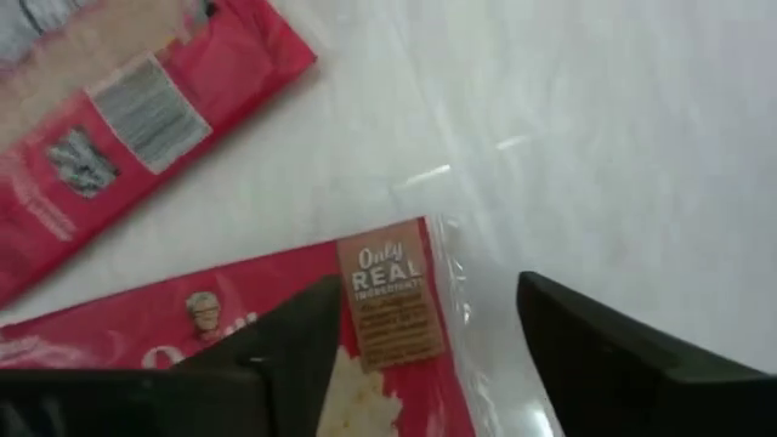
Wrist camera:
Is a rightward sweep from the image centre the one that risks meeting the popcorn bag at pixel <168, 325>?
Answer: no
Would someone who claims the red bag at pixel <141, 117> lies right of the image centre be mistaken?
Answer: yes
